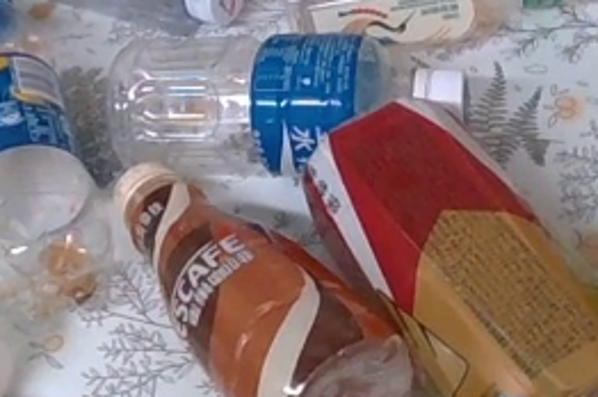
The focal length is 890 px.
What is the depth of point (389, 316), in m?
0.300
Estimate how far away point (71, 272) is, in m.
0.373
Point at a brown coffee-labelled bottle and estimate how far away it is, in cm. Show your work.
Pixel: (261, 320)
Endpoints: (197, 357), (314, 255)
Apparent span = √((314 - 197)² + (357 - 255)²) = 155 px
Real span ≈ 5.4 cm
Depth = focal length × real span / apparent span = 890 × 5.4 / 155 = 31.0 cm
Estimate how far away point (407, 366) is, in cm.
29.7
